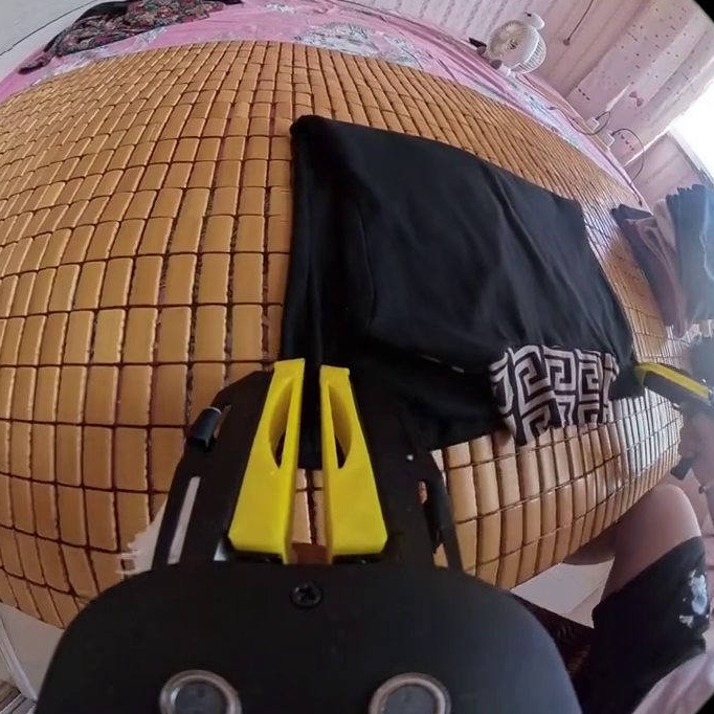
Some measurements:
If I'm looking through this camera, how far away is pixel (486, 436)?
A: 96 millimetres
B: 988 millimetres
C: 209 millimetres
D: 454 millimetres
Answer: C
Which is nearer in depth, pixel (464, 347) or pixel (228, 445)?
A: pixel (228, 445)
B: pixel (464, 347)
Answer: A
Work out how far pixel (241, 139) is from the camera's viewpoint.
A: 421 millimetres
B: 783 millimetres
C: 227 millimetres
D: 1455 millimetres
Answer: C
Camera distance of pixel (466, 150)?
A: 346 millimetres
B: 192 millimetres
Answer: A
I need to know if pixel (371, 190) is closer than 300 millimetres to the camera.
A: Yes
B: No
Answer: A
